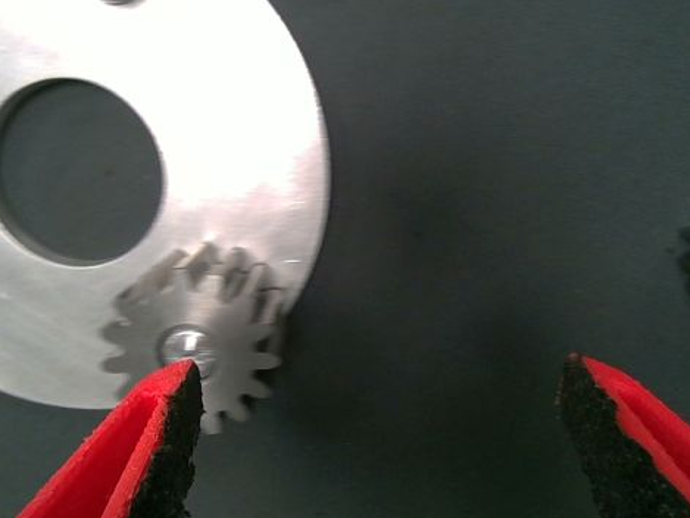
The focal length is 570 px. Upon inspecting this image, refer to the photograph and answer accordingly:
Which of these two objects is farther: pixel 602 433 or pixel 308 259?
pixel 308 259

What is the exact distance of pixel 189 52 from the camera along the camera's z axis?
0.459ft

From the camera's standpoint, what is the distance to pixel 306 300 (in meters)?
0.16

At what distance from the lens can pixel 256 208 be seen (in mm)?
149

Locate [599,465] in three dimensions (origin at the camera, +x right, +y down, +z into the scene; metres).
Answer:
(0.038, 0.031, 0.086)

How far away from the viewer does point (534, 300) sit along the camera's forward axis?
163mm

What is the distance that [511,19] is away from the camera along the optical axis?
0.14 meters

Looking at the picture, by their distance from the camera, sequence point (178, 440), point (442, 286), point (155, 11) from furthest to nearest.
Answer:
point (442, 286) > point (155, 11) > point (178, 440)

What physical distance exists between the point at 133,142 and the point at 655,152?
0.461 ft

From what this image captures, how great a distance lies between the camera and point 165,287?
0.444 feet

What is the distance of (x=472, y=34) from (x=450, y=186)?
40mm

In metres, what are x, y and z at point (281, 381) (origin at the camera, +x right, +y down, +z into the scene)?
(-0.019, 0.036, 0.168)

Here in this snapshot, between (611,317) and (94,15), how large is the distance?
0.16m

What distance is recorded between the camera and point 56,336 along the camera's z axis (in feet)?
0.52

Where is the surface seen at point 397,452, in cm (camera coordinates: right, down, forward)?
(1.6, 5.9, 17.4)

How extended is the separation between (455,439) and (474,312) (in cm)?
4.0

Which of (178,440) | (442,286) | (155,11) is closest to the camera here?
(178,440)

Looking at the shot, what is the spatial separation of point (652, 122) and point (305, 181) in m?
0.09

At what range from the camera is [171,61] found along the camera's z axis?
14.0cm

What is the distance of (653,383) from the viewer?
169 millimetres

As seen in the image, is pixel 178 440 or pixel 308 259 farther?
pixel 308 259

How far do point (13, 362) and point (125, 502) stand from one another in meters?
0.12
